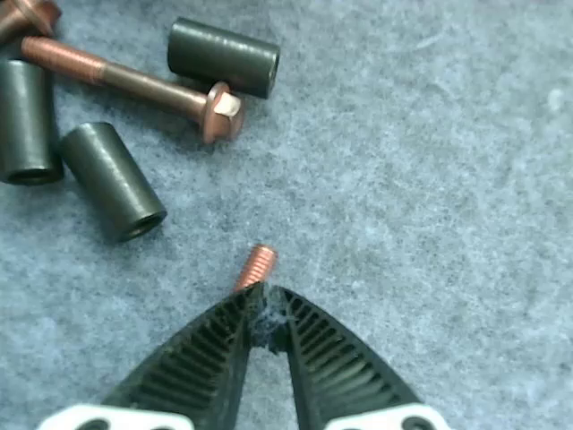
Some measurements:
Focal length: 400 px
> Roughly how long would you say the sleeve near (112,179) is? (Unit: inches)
1.4 in.
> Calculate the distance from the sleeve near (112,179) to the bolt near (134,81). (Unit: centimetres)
3.3 cm.
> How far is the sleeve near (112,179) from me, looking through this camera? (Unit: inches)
4.7 in.
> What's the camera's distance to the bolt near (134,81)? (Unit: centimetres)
12.9 cm.
